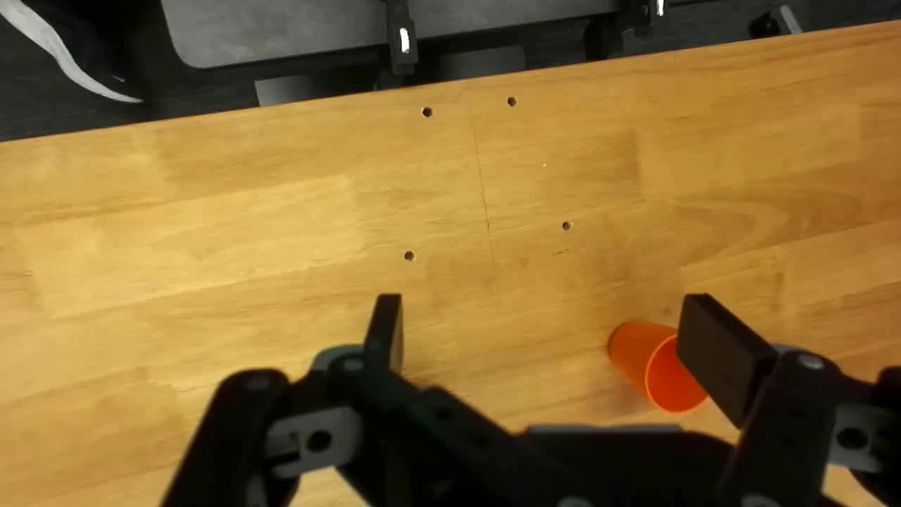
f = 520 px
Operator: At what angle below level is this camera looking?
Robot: 77 degrees.
